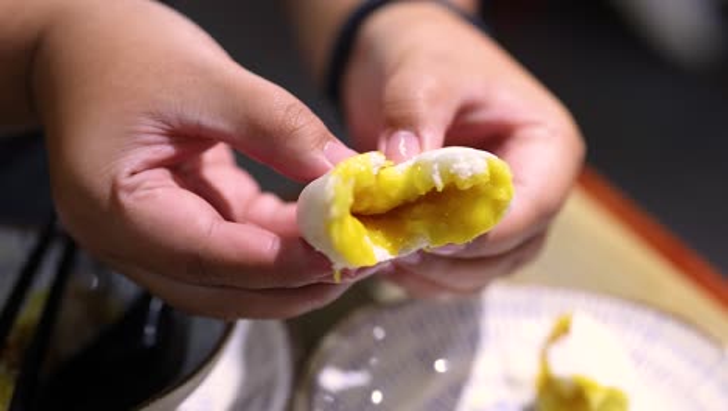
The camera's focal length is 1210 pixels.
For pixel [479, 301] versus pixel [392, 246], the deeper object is pixel [479, 301].
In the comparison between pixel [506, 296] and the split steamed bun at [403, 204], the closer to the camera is the split steamed bun at [403, 204].
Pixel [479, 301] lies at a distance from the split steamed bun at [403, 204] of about 158 millimetres.
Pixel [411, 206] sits 345 millimetres from the camera.
